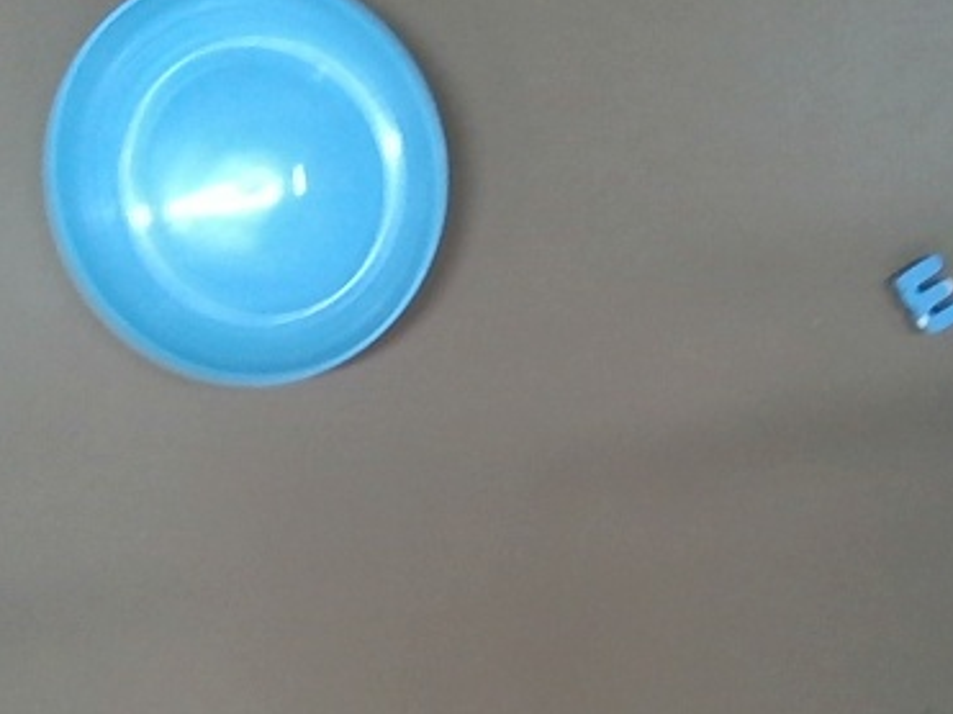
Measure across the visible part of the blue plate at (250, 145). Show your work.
True span ≈ 20.1 cm
Edges: (47, 174), (445, 174)
Span in pixels = 445 - 47 = 398 px
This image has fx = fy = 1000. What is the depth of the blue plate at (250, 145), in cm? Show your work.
Distance = focal length × true span / span in pixels = 1000 × 20.1 / 398 = 50.5 cm
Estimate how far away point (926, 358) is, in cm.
52.4
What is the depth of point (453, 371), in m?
0.535
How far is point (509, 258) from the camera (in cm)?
51.8
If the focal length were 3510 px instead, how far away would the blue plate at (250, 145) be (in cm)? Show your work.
Distance = focal length × true span / span in pixels = 3510 × 20.1 / 398 = 177.3 cm
